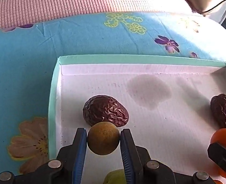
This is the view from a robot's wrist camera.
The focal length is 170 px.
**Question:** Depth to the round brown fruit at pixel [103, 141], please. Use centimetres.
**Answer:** ~11.7 centimetres

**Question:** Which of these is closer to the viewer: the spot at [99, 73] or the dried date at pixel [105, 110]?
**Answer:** the dried date at pixel [105, 110]

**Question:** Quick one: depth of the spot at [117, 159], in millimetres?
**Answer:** ~154 millimetres

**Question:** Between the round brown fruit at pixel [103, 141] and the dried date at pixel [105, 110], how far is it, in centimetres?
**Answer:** ~3.5 centimetres

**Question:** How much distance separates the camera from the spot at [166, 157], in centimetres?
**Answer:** ~16.3 centimetres

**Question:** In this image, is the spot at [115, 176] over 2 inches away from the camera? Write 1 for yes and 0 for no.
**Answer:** 1

